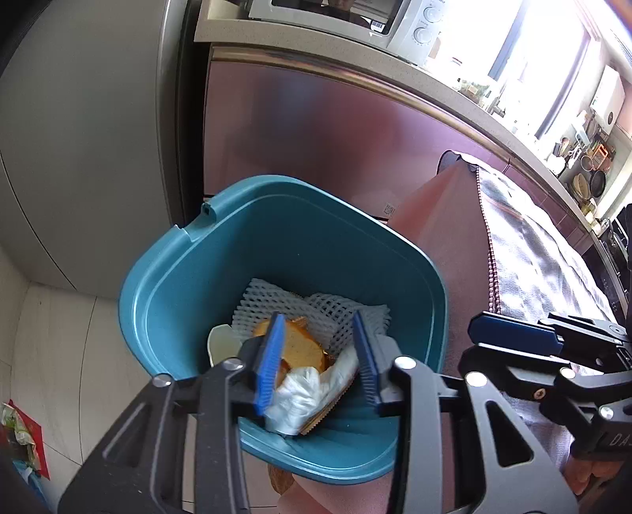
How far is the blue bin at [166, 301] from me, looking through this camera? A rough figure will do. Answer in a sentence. The depth of the blue bin at [166, 301] is 14 cm.
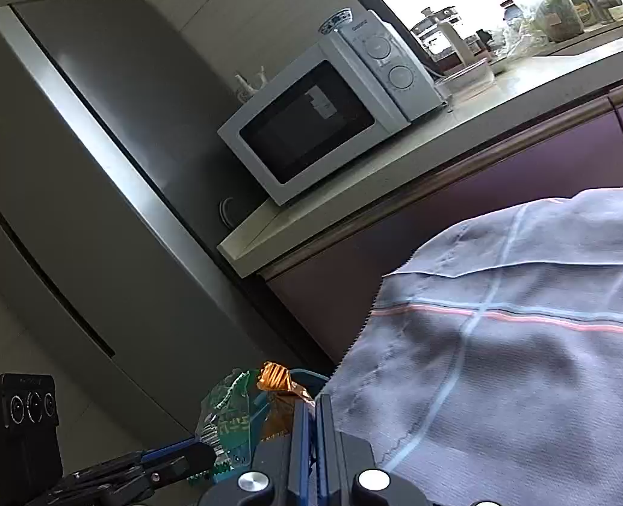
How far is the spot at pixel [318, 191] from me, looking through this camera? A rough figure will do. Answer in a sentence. The depth of the spot at pixel [318, 191] is 79 cm.
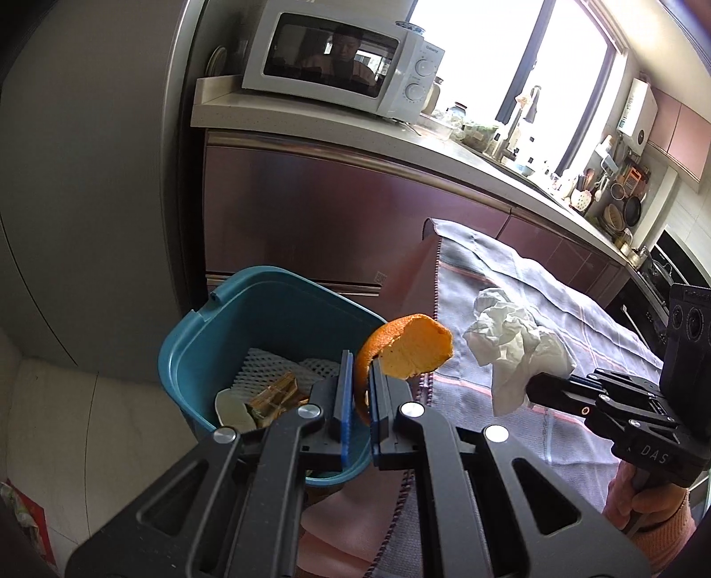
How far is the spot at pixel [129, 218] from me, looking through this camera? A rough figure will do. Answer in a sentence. The depth of the spot at pixel [129, 218] is 33 cm.
